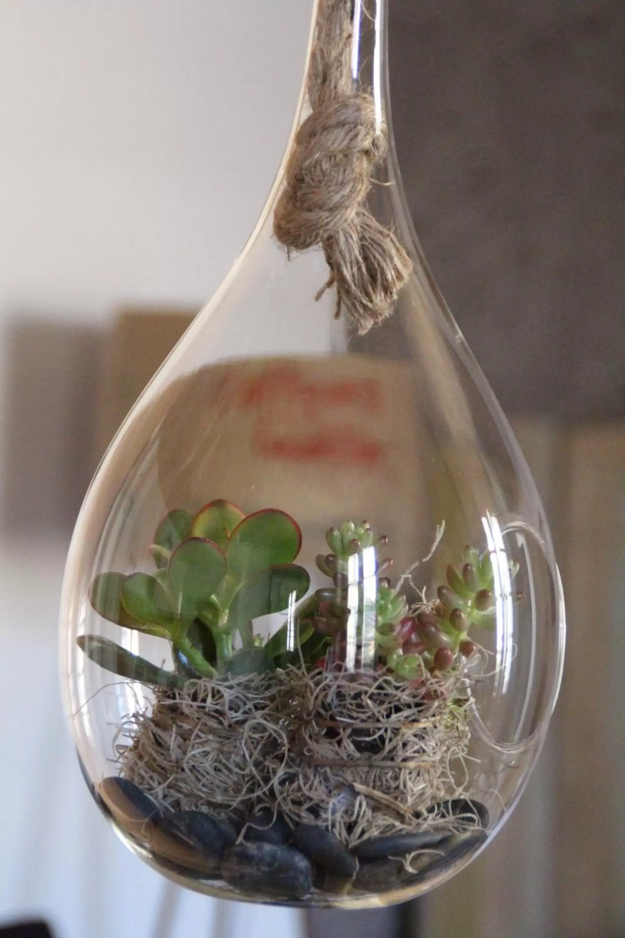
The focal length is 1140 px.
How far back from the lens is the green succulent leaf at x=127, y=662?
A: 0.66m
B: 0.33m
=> B
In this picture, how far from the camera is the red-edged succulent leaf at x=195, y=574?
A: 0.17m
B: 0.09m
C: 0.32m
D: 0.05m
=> C
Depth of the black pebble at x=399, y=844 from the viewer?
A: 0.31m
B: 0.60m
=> A
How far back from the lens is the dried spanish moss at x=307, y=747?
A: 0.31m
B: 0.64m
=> A
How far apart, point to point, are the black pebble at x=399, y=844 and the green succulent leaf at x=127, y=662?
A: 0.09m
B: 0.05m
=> A
